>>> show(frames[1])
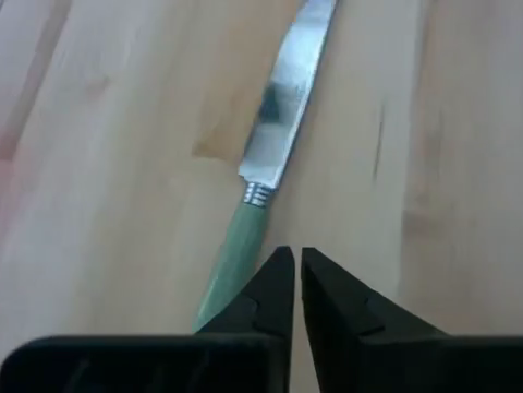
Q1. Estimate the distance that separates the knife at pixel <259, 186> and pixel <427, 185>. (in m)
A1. About 0.066 meters.

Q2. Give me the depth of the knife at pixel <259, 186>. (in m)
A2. About 0.142 meters.

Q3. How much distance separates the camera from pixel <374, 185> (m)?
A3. About 0.139 meters.

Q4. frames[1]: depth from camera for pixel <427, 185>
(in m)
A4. About 0.136 meters.

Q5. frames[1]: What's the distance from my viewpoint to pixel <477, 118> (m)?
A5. About 0.142 meters.

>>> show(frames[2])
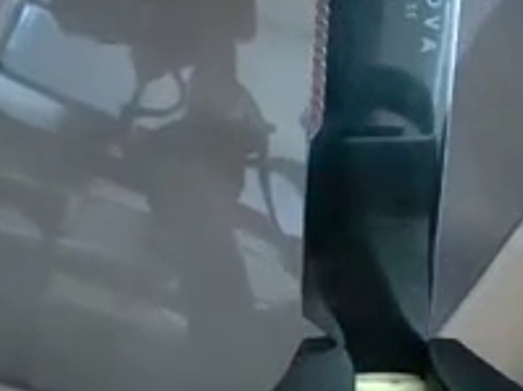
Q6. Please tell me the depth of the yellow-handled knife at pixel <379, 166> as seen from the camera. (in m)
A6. About 0.101 meters.

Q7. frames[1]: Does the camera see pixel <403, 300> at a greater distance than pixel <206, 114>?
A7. No.

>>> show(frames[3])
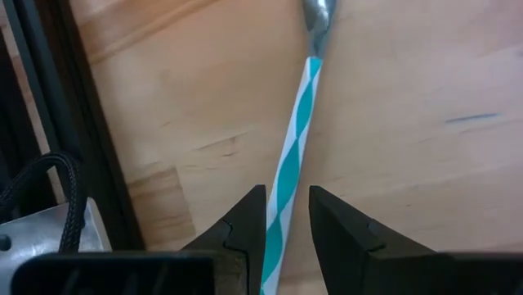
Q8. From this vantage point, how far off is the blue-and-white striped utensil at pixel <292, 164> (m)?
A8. About 0.120 meters.

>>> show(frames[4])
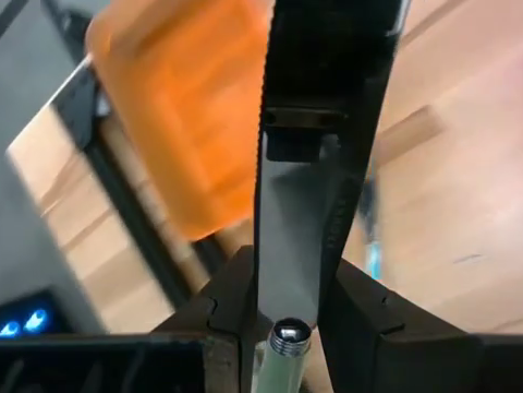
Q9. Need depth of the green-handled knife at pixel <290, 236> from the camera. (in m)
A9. About 0.078 meters.

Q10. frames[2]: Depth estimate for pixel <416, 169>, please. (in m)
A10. About 0.101 meters.

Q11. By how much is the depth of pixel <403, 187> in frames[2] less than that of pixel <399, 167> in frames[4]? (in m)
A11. 0.163 meters.

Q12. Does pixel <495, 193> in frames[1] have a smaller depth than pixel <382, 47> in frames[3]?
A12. No.

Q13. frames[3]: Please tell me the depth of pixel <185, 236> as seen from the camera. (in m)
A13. About 0.142 meters.

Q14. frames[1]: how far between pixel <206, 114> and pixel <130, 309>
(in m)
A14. About 0.088 meters.

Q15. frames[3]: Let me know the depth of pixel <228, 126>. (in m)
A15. About 0.130 meters.

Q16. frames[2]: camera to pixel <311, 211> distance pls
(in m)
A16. About 0.102 meters.

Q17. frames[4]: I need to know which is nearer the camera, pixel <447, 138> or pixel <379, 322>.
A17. Pixel <379, 322>.

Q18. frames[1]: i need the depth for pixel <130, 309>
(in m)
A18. About 0.139 meters.

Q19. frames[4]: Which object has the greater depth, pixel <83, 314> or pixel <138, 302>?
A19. Pixel <83, 314>.

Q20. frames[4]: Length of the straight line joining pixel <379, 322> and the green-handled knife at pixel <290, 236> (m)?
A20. About 0.025 meters.

